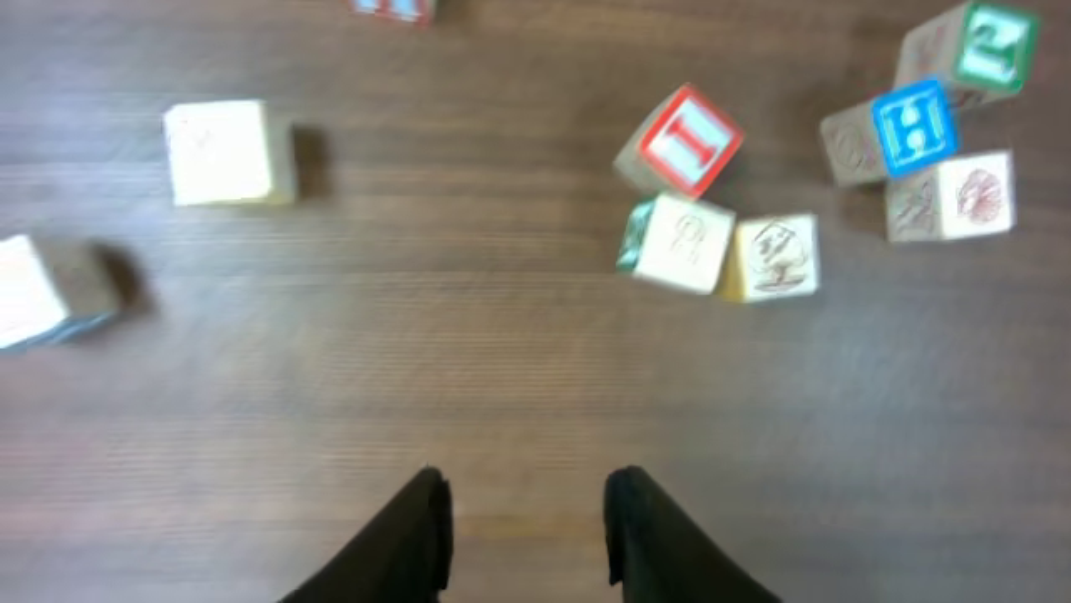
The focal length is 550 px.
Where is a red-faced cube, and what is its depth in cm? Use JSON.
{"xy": [685, 138], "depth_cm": 19.2}
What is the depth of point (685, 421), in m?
0.231
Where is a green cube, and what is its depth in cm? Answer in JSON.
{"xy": [988, 41], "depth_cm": 20.2}
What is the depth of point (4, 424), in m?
0.203
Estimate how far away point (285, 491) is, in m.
0.215
